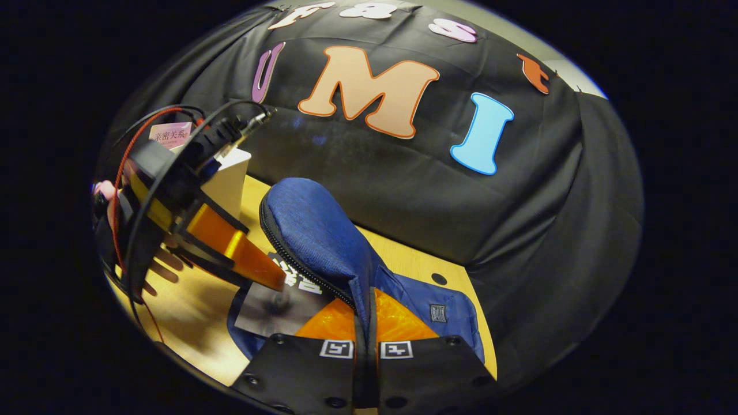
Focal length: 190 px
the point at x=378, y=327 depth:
0.083 m
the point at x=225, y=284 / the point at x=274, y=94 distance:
0.656 m
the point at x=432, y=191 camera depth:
0.556 m
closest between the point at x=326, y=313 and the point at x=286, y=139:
The point at x=326, y=313
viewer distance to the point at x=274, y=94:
0.451 m
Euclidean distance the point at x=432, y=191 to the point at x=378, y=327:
0.532 m
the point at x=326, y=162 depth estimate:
0.569 m
